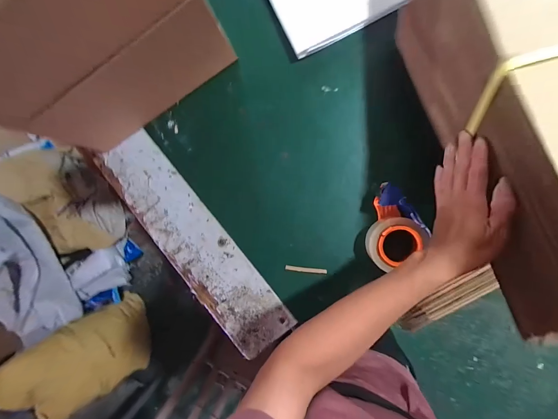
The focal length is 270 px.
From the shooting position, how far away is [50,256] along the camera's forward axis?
1.08 meters

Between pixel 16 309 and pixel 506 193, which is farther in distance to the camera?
pixel 16 309

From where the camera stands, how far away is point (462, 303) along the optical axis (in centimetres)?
81.7

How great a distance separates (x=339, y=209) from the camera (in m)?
0.55

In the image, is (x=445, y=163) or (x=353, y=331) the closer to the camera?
(x=353, y=331)

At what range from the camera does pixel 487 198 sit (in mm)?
335

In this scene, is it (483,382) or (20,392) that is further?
(483,382)

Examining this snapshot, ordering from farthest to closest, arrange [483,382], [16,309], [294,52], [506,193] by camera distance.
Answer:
1. [483,382]
2. [16,309]
3. [294,52]
4. [506,193]

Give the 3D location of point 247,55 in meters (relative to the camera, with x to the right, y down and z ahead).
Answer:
(-0.064, -0.316, 0.552)

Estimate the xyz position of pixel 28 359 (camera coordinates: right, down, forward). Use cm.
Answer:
(-104.8, 62.7, 110.0)

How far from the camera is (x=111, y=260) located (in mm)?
1168

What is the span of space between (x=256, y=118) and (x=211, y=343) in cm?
110.9

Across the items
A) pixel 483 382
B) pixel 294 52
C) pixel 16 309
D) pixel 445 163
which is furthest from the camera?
pixel 483 382

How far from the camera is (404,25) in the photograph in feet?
1.53

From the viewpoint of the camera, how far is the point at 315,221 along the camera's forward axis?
0.56 m

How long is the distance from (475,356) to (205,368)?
4.205 feet

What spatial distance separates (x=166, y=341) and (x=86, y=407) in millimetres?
431

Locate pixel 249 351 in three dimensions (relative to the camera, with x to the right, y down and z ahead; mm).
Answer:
(-64, 303, 570)

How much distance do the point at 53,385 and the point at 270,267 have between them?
1333mm

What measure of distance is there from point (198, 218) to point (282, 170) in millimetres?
213

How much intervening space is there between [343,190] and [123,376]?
1.56 meters

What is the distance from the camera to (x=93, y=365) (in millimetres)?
1270

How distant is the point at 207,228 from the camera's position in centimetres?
58.6
